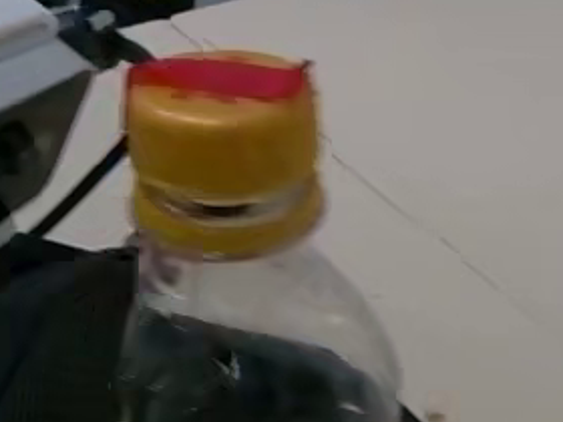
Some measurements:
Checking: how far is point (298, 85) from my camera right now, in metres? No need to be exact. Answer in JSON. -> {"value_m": 0.12}
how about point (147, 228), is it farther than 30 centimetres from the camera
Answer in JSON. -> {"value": false}
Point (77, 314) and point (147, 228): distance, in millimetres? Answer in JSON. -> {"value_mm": 39}
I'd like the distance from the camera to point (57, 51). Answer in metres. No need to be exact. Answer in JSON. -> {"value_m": 0.16}
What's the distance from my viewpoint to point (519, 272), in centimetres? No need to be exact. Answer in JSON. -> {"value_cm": 40}
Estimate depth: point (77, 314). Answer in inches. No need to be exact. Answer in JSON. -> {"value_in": 3}
